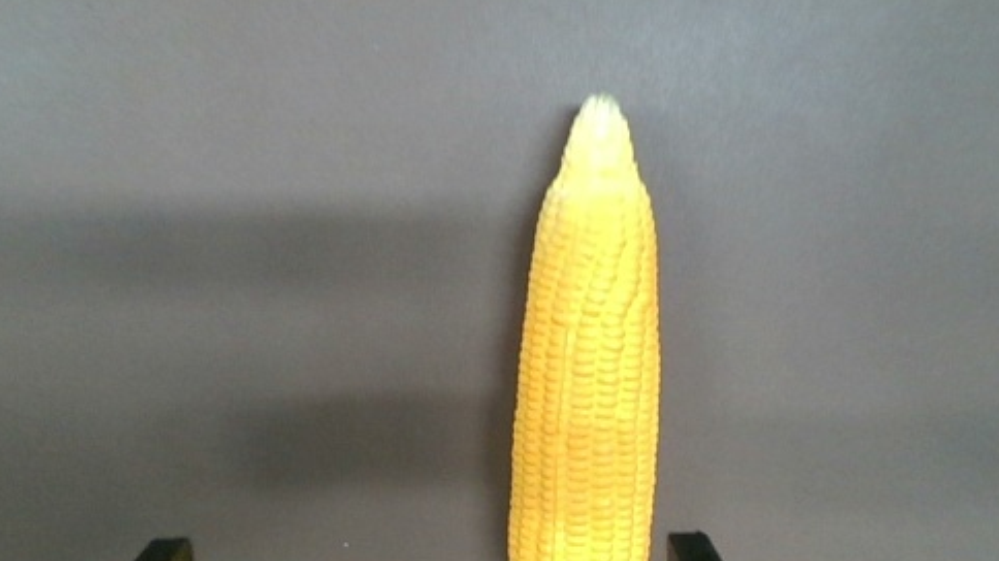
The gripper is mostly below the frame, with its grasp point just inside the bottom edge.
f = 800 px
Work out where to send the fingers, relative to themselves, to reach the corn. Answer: Right: 1.7 inches; up: 0.7 inches; forward: 3.0 inches.
